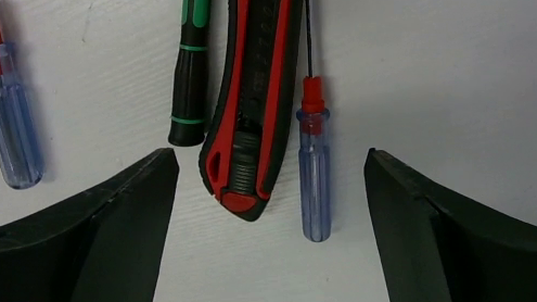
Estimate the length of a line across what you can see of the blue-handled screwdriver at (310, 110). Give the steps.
True size: about 1.4 cm
Endpoints: (297, 111), (328, 110)
Size in pixels = sqrt((328 - 297)^2 + (111 - 110)^2) = 31 px
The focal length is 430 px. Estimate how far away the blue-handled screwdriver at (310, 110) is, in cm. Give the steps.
Depth = focal length * true size / size in pixels = 430 * 1.4 / 31 = 19.4 cm
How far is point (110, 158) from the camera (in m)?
0.235
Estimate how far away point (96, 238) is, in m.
0.082
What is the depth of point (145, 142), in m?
0.227
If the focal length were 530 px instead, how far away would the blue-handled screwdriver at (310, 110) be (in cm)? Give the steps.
Depth = focal length * true size / size in pixels = 530 * 1.4 / 31 = 23.9 cm
